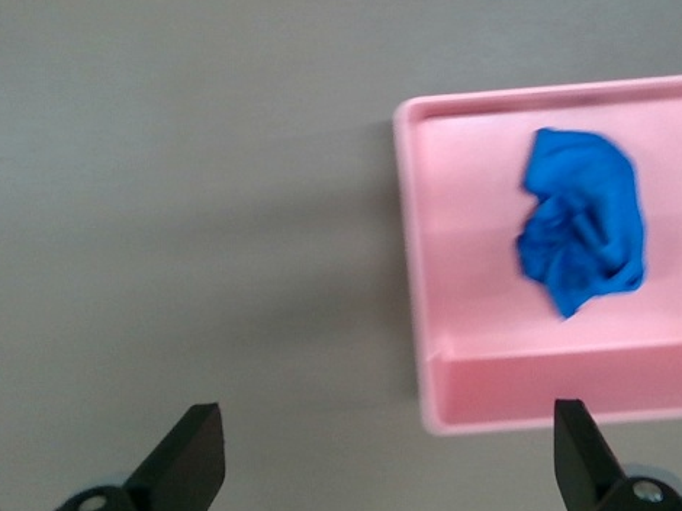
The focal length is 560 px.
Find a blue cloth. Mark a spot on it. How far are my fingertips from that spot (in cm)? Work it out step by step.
Where the fingertips would meet: pixel (388, 411), depth ≈ 16.4 cm
Blue cloth: pixel (582, 241), depth ≈ 44.6 cm
Ahead = object depth − fingertip depth = 44.6 − 16.4 = 28.2 cm
Right of the fingertips ≈ 13.5 cm
Down from the fingertips ≈ -3.2 cm
Straight-line distance = √(ahead² + right² + down²) = √(28.2² + 13.5² + (-3.2)²) = 31.4 cm
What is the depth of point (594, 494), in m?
0.11
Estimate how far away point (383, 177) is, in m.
0.47
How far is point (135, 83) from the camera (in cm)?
46.6
